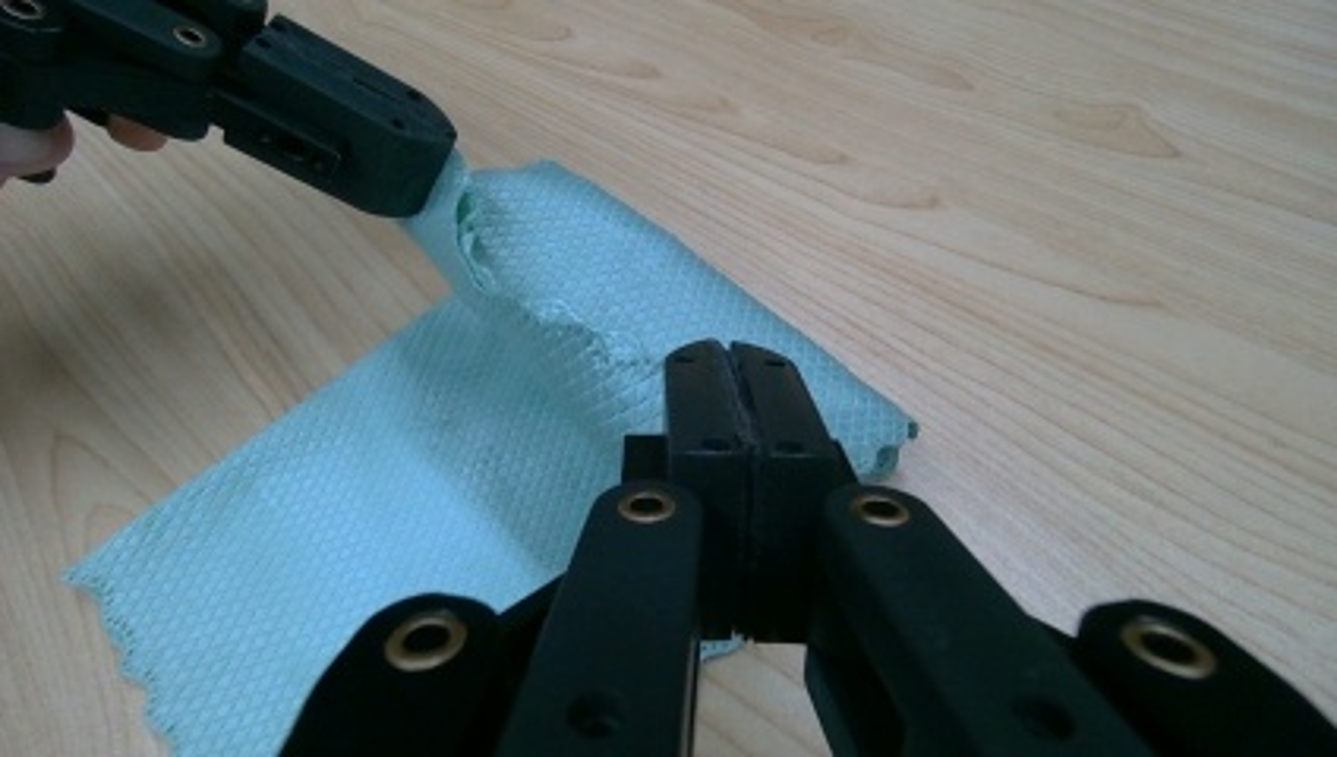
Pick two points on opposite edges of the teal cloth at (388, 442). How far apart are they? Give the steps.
Real size ~ 17.2 cm
Edges: (81, 585), (731, 285)
Size in pixels = sqrt((731 - 81)**2 + (585 - 285)**2) = 716 px
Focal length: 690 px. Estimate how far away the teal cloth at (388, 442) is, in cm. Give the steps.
Distance = focal length * real size / size in pixels = 690 * 17.2 / 716 = 16.6 cm
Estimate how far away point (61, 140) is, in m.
0.120
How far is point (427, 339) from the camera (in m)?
0.195
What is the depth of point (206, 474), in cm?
17.8
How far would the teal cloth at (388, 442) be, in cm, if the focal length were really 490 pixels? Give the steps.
Distance = focal length * real size / size in pixels = 490 * 17.2 / 716 = 11.8 cm
